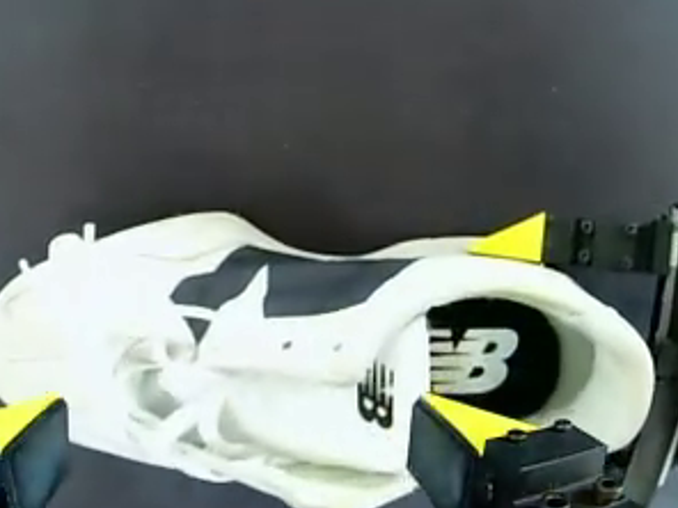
Operator: Quick one: depth of the surface at x=152, y=136?
Robot: Its depth is about 228 millimetres.
Operator: Give me the range from the camera to the surface at x=427, y=413.
Robot: Around 108 millimetres.
Operator: Relative to the camera, is the surface at x=76, y=337 nearer than the surface at x=484, y=344? Yes or no?
Robot: yes
